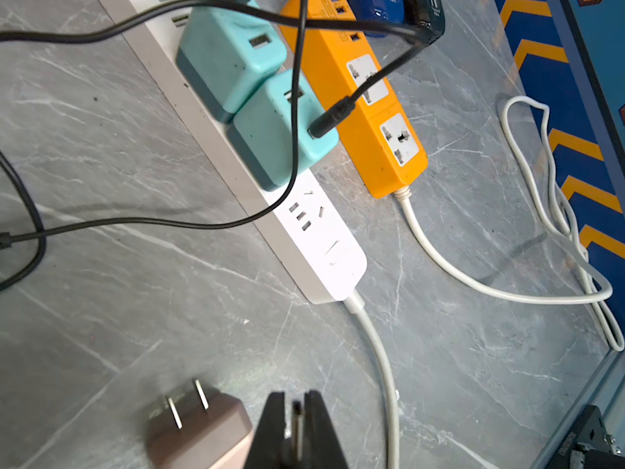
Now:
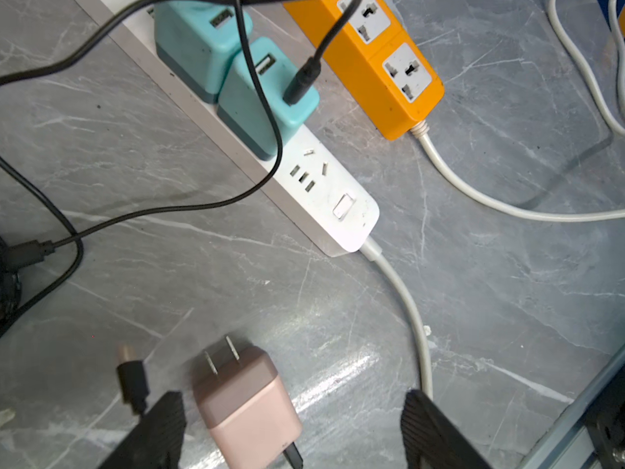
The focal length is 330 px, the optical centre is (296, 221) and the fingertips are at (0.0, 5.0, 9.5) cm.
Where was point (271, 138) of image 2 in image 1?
[285, 168]
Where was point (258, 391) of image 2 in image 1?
[230, 449]
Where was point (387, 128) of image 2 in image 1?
[374, 186]
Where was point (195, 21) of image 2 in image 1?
[235, 36]
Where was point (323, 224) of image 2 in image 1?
[315, 267]
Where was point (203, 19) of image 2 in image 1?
[243, 36]
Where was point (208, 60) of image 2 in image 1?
[238, 76]
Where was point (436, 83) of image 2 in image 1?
[421, 154]
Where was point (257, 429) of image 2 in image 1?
out of view
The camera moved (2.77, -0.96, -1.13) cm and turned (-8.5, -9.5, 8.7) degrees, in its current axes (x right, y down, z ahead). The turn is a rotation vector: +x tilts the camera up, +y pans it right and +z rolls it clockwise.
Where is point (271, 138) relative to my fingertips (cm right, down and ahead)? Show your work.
Same point in image 1: (285, 168)
Lens distortion: small
Corrected for the turn = (285, 168) rotated by (8.5, 9.5, -8.7) degrees = (328, 114)
Shift in x = 328 - 271 = 57 px
Pixels from centre = 328 - 296 = 32 px
Depth = (focal length * move right - pixels from centre * move ahead) / shift = (330 * 2.77 - 32 * (-1.13)) / 57 = (914.1 - (-36.16)) / 57 = 950.26 / 57 = 16.7 cm
Right of the camera: about -1.3 cm
Down from the camera: about -3.9 cm
Offset = (right, down, depth) - fingertips = (-1.3, -3.9, 16.7) - (0.0, 5.0, 9.5) = (-1.3, -8.9, 7.2) cm
Between the fingers? no
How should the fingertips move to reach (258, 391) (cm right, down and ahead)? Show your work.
Same point in image 1: (230, 449)
Lens distortion: small
Corrected for the turn = (230, 449) rotated by (8.5, 9.5, -8.7) degrees = (317, 384)
Shift in x = 317 - 258 = 59 px
Pixels from centre = 317 - 296 = 21 px
Depth = (focal length * move right - pixels from centre * move ahead) / shift = (330 * 2.77 - 21 * (-1.13)) / 59 = (914.1 - (-23.73)) / 59 = 937.83 / 59 = 15.9 cm
Right of the camera: about -1.8 cm
Down from the camera: about 7.7 cm
Offset = (right, down, depth) - fingertips = (-1.8, 7.7, 15.9) - (0.0, 5.0, 9.5) = (-1.8, 2.7, 6.4) cm
Between the fingers? no
